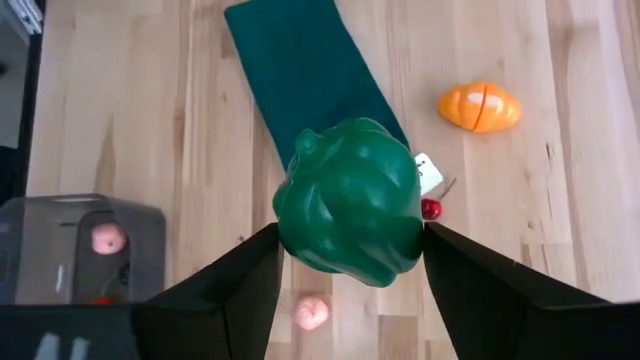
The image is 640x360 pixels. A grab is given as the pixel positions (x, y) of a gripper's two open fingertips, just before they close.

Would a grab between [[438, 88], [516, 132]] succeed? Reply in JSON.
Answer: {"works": true}

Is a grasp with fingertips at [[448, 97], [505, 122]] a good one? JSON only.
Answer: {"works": false, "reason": "too_narrow"}

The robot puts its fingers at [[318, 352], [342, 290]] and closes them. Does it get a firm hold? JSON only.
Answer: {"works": false, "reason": "slips"}

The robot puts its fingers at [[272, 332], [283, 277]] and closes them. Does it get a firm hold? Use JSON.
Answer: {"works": false, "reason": "misses"}

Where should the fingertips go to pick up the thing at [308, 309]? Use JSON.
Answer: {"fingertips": [[312, 283], [312, 340]]}

